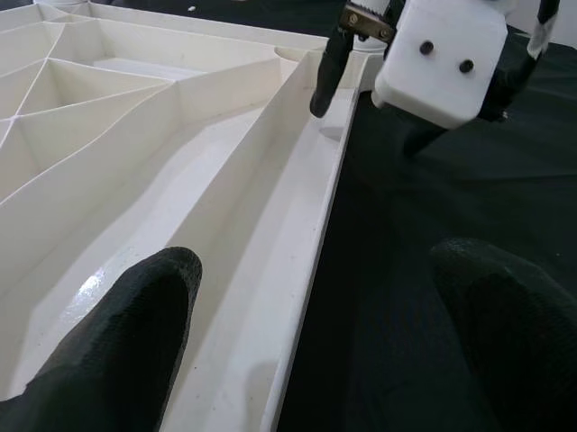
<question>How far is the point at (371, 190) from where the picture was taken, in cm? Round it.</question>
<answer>26</answer>
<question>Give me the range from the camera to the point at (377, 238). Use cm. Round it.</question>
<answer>23</answer>
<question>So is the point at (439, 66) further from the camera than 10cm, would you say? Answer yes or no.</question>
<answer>Yes.</answer>
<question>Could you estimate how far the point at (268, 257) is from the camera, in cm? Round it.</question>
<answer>19</answer>
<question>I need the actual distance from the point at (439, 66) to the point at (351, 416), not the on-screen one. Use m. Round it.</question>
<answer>0.15</answer>
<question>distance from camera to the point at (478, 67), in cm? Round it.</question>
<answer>15</answer>
